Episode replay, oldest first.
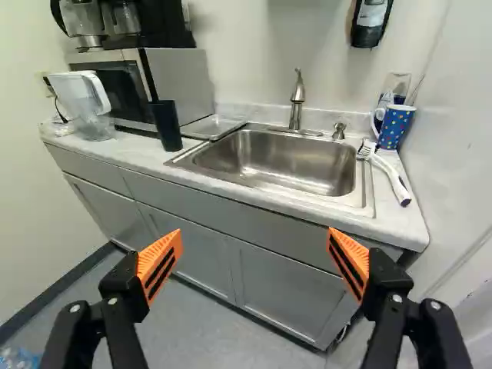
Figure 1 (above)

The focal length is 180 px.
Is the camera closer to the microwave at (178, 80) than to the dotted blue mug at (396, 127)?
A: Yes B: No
B
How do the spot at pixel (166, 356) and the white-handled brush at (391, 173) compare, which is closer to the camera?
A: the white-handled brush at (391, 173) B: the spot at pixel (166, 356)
A
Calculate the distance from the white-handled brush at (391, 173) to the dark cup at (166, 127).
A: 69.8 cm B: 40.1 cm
A
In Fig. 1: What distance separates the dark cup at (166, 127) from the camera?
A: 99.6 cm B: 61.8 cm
B
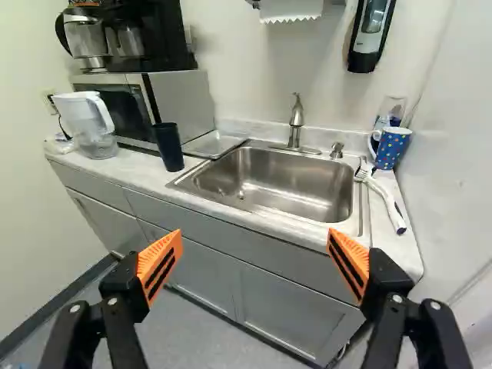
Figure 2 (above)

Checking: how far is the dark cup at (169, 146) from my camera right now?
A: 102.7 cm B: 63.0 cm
B
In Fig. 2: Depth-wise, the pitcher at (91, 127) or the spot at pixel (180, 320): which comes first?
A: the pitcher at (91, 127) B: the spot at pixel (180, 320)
A
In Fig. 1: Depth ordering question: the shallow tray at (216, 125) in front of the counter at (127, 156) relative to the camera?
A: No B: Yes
A
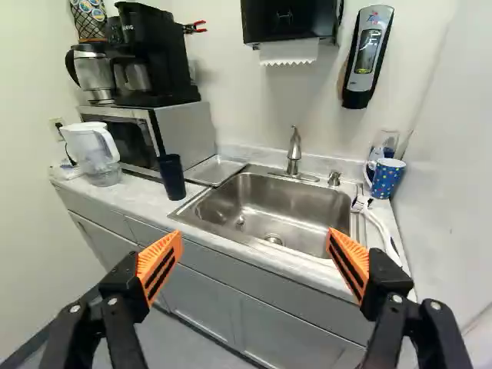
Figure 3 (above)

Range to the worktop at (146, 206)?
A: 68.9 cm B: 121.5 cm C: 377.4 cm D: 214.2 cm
A
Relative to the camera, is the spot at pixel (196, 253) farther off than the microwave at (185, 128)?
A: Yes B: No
B
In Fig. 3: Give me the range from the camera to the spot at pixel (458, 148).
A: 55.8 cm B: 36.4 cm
B
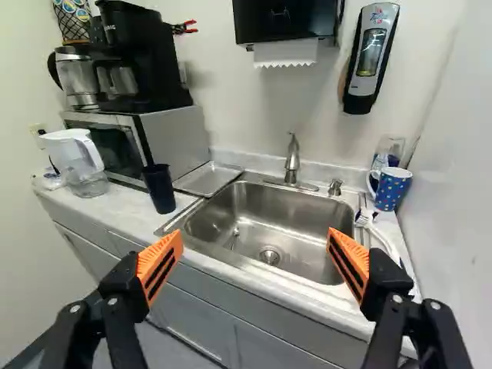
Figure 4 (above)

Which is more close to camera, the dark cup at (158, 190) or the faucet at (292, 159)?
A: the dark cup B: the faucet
A
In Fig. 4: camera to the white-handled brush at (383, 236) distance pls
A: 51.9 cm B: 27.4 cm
A
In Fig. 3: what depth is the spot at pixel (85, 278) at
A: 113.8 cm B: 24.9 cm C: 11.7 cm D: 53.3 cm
A
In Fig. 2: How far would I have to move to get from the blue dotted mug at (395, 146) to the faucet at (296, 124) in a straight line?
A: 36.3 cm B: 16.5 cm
A
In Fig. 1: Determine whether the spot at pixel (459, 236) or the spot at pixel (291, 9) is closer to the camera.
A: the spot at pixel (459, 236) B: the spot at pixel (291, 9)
A
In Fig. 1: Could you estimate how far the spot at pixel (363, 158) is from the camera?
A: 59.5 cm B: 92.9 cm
A
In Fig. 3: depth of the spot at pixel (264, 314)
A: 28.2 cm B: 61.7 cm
B
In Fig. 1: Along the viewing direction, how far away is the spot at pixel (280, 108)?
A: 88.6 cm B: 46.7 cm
A
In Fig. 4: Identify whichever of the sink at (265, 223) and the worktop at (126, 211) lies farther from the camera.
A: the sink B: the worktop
A
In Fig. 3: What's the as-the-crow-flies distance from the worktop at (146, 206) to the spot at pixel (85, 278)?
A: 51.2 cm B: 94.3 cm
B
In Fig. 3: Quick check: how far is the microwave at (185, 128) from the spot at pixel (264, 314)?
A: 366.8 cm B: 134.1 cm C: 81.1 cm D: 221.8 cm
C
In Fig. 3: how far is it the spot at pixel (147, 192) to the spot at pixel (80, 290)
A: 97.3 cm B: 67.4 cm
A
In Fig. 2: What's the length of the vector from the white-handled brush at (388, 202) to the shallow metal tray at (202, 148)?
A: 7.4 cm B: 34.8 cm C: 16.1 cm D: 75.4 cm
D
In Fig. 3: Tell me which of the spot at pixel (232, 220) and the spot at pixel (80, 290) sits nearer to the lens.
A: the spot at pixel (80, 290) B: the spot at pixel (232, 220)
B
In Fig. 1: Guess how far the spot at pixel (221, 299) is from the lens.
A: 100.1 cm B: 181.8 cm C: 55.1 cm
A
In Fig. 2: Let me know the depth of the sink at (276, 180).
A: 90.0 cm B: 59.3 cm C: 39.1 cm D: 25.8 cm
A
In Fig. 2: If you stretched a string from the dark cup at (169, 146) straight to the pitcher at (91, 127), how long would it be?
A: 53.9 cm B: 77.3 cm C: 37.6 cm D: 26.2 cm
C
